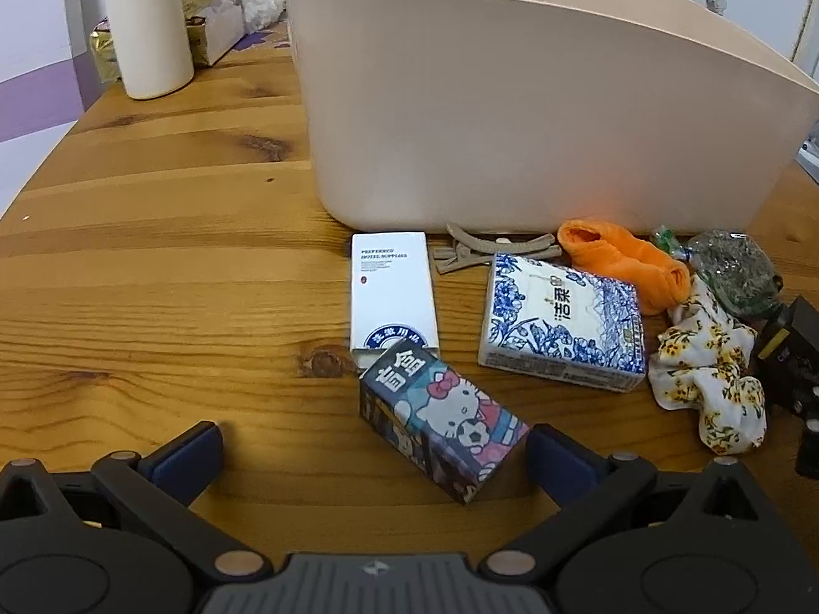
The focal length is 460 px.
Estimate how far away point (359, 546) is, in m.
0.132
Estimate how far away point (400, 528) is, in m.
0.136
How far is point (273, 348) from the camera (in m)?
0.179
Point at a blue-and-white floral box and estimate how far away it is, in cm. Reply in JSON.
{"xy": [562, 325], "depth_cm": 16.0}
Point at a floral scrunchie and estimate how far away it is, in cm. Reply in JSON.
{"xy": [708, 375], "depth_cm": 14.3}
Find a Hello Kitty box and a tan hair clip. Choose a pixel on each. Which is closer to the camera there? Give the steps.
Hello Kitty box: at (441, 418), depth ≈ 13.5 cm
Tan hair clip: at (475, 251), depth ≈ 20.6 cm
Comparison: 13.5 < 20.6
Answer: Hello Kitty box
